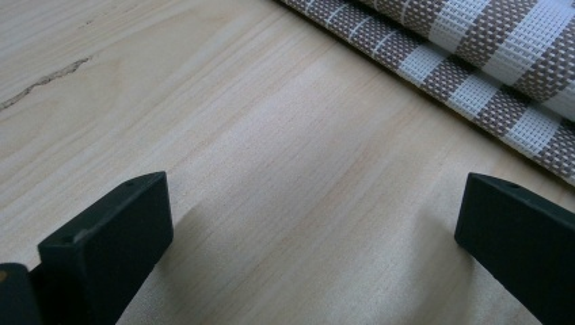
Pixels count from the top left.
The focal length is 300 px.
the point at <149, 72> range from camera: 13.0 centimeters
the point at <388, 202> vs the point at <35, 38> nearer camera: The point at <388, 202>
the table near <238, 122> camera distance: 11.8 centimeters
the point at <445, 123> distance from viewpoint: 11.8 centimeters
